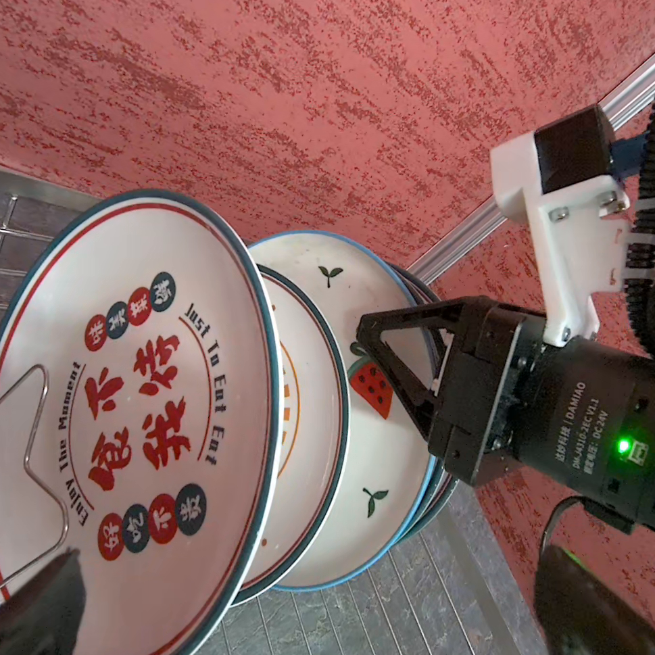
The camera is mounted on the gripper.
### To blur out the part of the red-character plate located at 140,307 for privacy, which half of the image should I blur, left or right?
left

### If the image were cropped to keep only x >= width / 2, would the part of the red-character plate located at 140,307 be cut out?
yes

